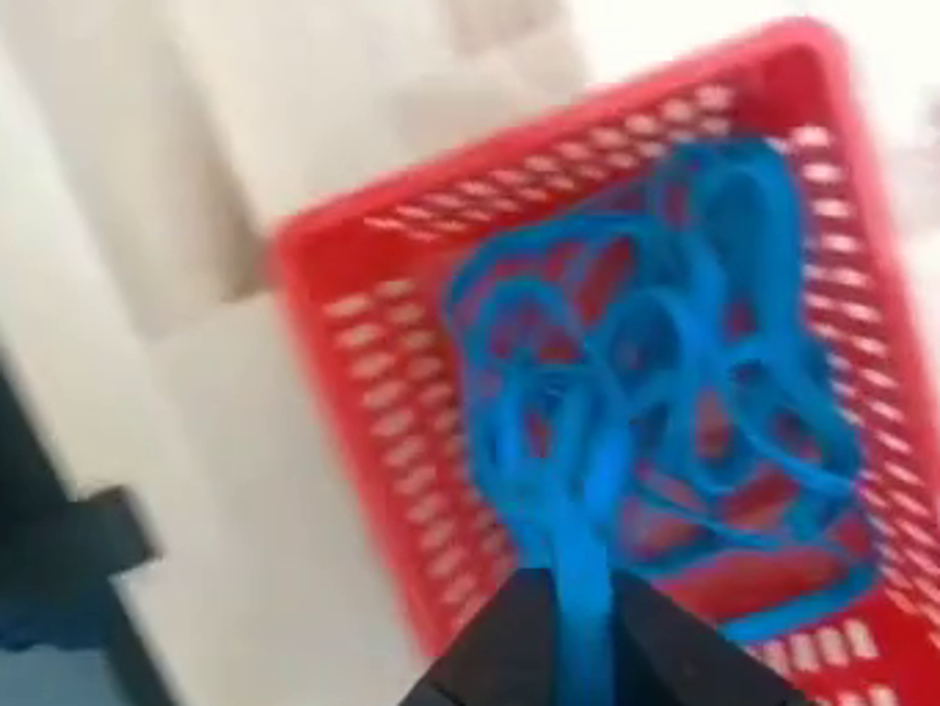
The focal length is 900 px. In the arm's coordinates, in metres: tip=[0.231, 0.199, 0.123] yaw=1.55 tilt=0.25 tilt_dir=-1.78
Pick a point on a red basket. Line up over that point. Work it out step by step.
Red basket: at (649, 392)
Spot straight below the gripper: (656, 400)
Gap right in the picture ≈ -0.002 m
Gap up in the picture ≈ 0.002 m
Picture right, in the arm's axes = (cos(yaw), sin(yaw)) = (cos(1.55), sin(1.55)) = (0.021, 1.000)
Picture up, in the arm's axes = (-sin(yaw), cos(yaw)) = (-1.000, 0.021)
Move = gap right × picture right + gap up × picture up = -0.002 × (0.021, 1.000) + 0.002 × (-1.000, 0.021) = (-0.002, -0.002) m
Target = tip + move = (0.231, 0.199) + (-0.002, -0.002) = (0.229, 0.197) m
Distance to move = √((-0.002)² + (-0.002)²) = 0.003 m
Lined up before moving (within 0.02 m)? 0.003 < 0.02, so yes
